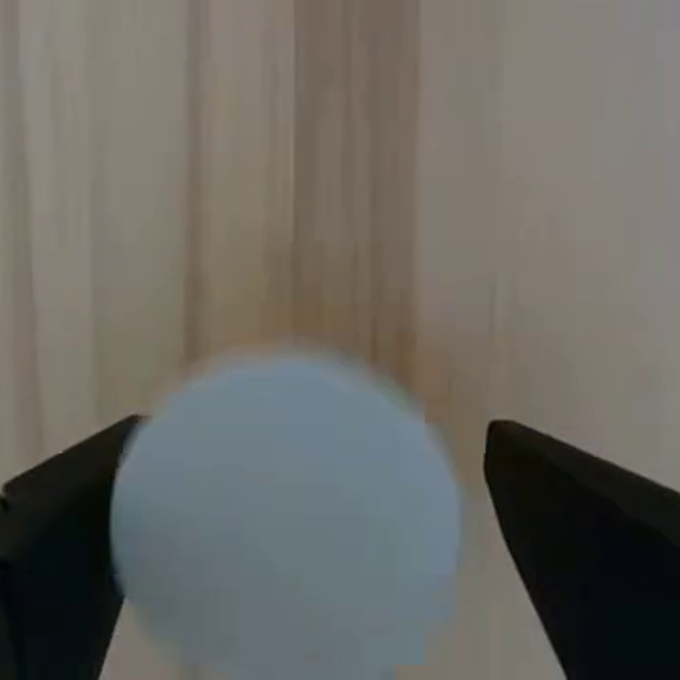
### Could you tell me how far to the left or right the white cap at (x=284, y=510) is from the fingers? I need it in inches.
0.4 inches left.

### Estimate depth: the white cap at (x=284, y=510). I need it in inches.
Depth: 2.9 inches.

